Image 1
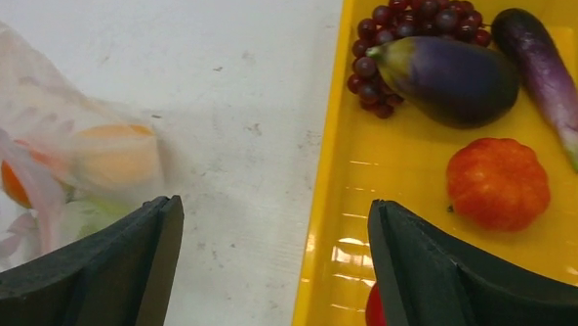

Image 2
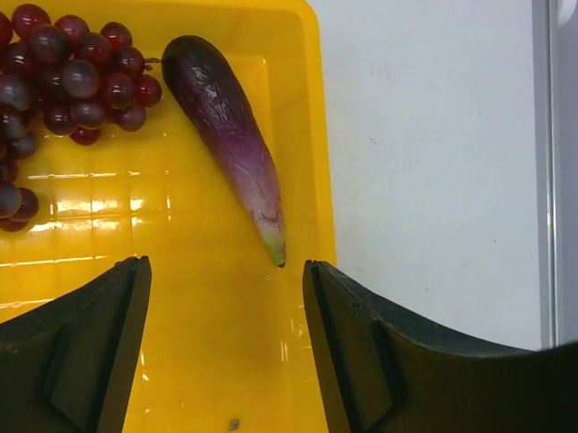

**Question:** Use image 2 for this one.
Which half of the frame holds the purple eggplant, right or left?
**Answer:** Left

